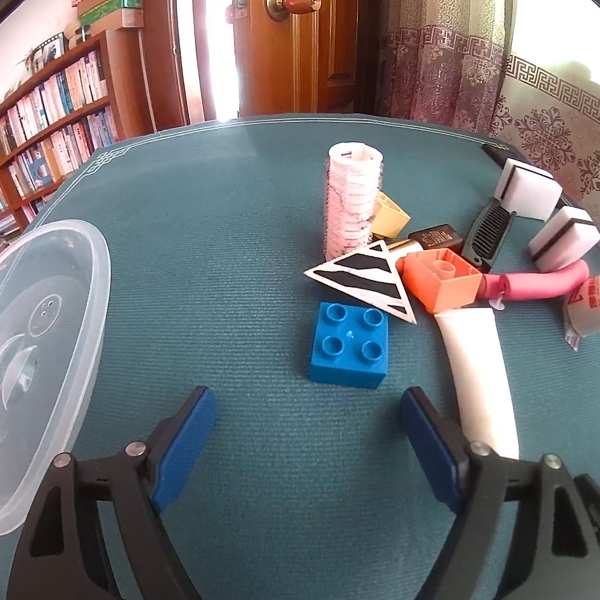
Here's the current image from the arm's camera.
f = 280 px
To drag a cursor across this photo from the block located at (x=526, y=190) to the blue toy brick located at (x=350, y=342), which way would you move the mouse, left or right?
left

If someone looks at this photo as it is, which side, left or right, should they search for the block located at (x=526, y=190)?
right

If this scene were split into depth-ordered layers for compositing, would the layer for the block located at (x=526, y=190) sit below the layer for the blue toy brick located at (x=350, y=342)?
yes

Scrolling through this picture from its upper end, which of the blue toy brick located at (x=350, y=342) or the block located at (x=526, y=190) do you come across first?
the block

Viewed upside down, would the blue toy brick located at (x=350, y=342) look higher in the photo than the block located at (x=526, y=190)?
yes

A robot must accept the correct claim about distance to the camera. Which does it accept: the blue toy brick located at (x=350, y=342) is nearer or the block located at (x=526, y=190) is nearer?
the blue toy brick is nearer

